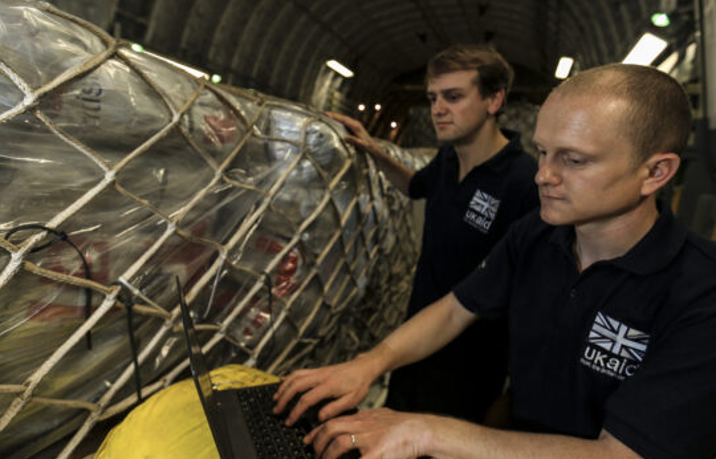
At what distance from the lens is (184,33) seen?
4.95 metres

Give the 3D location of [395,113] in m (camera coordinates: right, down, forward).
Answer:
(0.92, -2.81, 10.13)

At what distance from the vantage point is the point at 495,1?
6.67 m

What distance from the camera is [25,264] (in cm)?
61

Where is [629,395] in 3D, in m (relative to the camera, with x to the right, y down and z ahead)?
(0.35, 0.21, 0.52)

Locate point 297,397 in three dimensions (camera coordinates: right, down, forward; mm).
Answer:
(-106, 295, 725)

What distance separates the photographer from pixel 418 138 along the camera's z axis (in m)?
9.07

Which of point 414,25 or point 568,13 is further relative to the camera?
point 414,25

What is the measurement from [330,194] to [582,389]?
31.2 inches

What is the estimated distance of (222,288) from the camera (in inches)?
38.5

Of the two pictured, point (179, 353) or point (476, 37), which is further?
point (476, 37)

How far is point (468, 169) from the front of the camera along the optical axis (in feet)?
4.26

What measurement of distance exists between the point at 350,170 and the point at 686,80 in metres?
2.45

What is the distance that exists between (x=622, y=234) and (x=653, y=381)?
0.24 m

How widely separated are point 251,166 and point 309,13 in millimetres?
6436

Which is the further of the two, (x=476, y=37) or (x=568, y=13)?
(x=476, y=37)

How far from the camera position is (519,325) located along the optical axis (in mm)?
781

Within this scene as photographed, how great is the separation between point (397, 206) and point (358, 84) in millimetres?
8085

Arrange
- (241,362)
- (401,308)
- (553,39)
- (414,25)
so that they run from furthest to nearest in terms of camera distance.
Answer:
(414,25), (553,39), (401,308), (241,362)

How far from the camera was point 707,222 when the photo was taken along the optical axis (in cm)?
212

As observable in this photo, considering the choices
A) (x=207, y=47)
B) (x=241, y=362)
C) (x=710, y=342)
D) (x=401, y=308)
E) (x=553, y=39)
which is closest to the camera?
(x=710, y=342)

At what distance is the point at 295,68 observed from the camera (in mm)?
7056

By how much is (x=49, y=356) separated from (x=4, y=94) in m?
0.41
